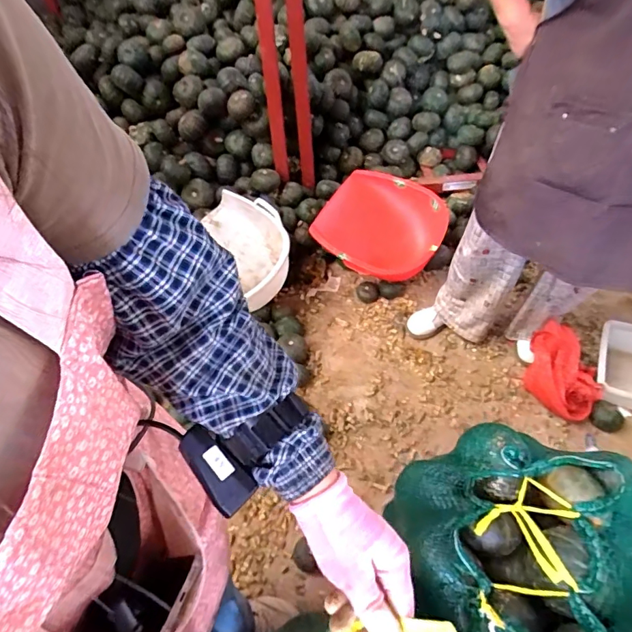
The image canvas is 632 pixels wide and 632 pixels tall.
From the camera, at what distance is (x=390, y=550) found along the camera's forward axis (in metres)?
0.334

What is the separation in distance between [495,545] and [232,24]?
1.752 metres

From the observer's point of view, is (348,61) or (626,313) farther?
(348,61)

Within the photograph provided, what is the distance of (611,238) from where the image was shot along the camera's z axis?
833 mm

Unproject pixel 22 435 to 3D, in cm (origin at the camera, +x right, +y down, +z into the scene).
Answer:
(-13.2, 5.4, 20.7)

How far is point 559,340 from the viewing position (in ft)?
3.860

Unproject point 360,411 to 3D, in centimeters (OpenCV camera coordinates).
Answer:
(13.2, 27.8, 131.7)

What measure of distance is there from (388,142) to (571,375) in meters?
1.065

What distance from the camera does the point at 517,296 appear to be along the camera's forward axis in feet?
4.914

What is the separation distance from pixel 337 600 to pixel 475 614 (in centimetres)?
22.7

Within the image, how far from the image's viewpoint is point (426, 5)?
1.562 m

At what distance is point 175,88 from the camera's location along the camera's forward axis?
5.093ft

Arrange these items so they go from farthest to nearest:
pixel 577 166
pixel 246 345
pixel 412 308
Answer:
pixel 412 308 → pixel 577 166 → pixel 246 345

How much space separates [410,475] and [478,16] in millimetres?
1657

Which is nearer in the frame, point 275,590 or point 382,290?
point 275,590

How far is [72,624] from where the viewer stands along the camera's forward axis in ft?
1.326

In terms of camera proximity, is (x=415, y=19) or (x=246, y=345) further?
(x=415, y=19)

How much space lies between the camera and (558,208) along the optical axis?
85.3 cm

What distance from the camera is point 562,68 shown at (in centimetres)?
72.9

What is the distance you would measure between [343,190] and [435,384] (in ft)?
2.392

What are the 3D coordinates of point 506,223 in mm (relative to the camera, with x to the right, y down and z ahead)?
(409, -197, 967)

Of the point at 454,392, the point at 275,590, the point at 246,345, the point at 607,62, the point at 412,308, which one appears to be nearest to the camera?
the point at 246,345

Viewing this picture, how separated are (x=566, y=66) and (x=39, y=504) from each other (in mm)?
876
